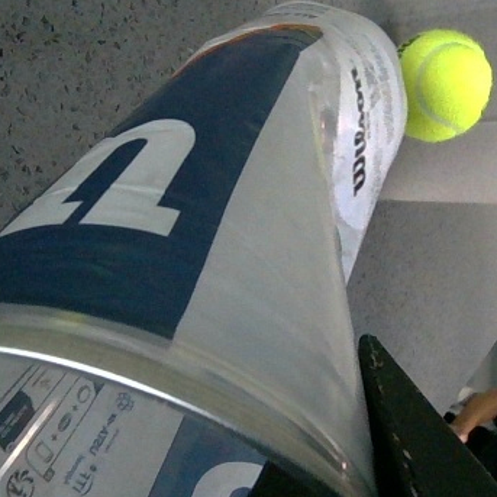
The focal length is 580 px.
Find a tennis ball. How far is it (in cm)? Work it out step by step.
Position in the image: (444, 64)
Endpoints: (442, 30), (452, 136)
Apparent size = √((452 - 442)² + (136 - 30)²) = 106 px
Real size ≈ 6.4 cm
Distance from the camera = focal length × real size / apparent size = 580 × 6.4 / 106 = 35.0 cm
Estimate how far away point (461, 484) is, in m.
0.07
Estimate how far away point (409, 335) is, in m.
0.46
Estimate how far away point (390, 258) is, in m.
0.42
